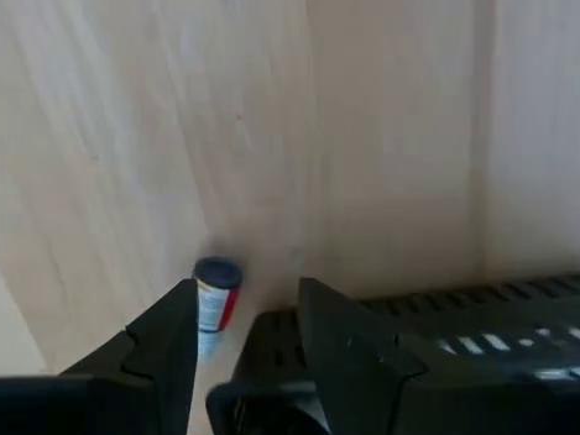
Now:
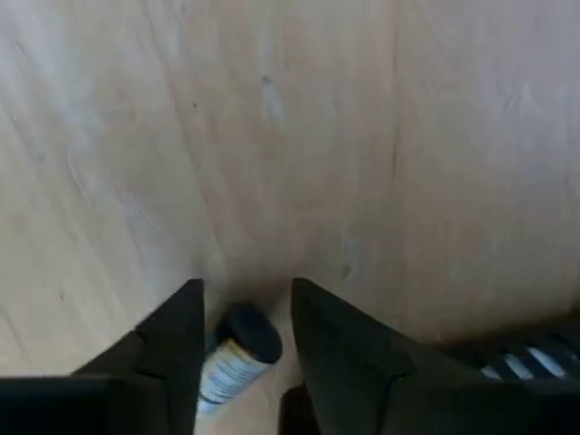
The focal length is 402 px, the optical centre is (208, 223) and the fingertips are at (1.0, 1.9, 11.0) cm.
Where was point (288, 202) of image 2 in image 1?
[256, 198]
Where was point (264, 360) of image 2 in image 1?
[225, 287]
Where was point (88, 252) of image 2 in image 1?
[119, 227]
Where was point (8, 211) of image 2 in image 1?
[71, 196]
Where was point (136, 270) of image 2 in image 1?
[150, 242]
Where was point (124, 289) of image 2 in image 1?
[140, 256]
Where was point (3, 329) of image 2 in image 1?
[54, 279]
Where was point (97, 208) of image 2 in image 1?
[128, 194]
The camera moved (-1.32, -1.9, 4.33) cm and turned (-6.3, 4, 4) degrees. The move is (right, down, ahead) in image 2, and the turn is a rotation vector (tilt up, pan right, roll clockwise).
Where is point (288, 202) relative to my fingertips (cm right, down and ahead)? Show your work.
Match in image 1: (256, 198)
Lens distortion: small
With the camera's turn undone = (256, 198) rotated by (6.3, -4, -4) degrees = (225, 151)
Parallax in x = 225 - 288 = -63 px
Pixels from centre = 225 - 208 = 17 px
Depth = (focal length * move right - pixels from centre * move ahead) / parallax = (402 * (-1.32) - 17 * 4.33) / (-63) = (-530.64 - 73.61) / (-63) = -604.25 / (-63) = 9.6 cm
Right of the camera = (x - centre x) * depth / focal length = (288 - 208) * 9.6 / 402 = 1.9 cm
Down from the camera = (y - centre y) * depth / focal length = (202 - 223) * 9.6 / 402 = -0.5 cm
Offset = (right, down, depth) - fingertips = (1.9, -0.5, 9.6) - (1.0, 1.9, 11.0) = (0.9, -2.4, -1.4) cm
Between the fingers? no
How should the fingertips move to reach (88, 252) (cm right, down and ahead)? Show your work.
Match in image 1: (119, 227)
Lens distortion: small
With the camera's turn undone = (119, 227) rotated by (6.3, -4, -4) degrees = (88, 190)
Parallax in y = 190 - 252 = -62 px
Pixels from centre = 190 - 223 = -33 px
Depth = (focal length * move down - pixels from centre * move ahead) / parallax = (402 * (-1.9) - (-33) * 4.33) / (-62) = (-763.8 - (-142.89)) / (-62) = -620.91 / (-62) = 10.0 cm
Right of the camera = (x - centre x) * depth / focal length = (88 - 208) * 10.0 / 402 = -3.0 cm
Down from the camera = (y - centre y) * depth / focal length = (252 - 223) * 10.0 / 402 = 0.7 cm
Offset = (right, down, depth) - fingertips = (-3.0, 0.7, 10.0) - (1.0, 1.9, 11.0) = (-4.0, -1.2, -1.0) cm
Between the fingers? maybe
